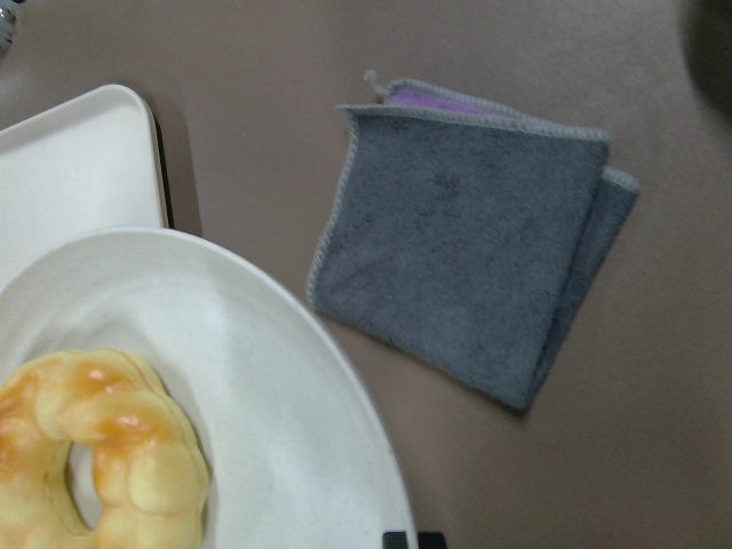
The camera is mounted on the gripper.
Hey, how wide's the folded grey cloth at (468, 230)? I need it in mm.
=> Close to 138 millimetres.
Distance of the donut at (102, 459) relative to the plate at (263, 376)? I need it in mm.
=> Just about 64 millimetres.
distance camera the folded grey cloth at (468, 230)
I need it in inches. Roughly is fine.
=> Estimated at 10 inches.
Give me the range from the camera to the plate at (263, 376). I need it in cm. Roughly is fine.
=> Around 17 centimetres.
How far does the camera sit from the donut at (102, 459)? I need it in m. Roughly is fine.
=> 0.18 metres from the camera.
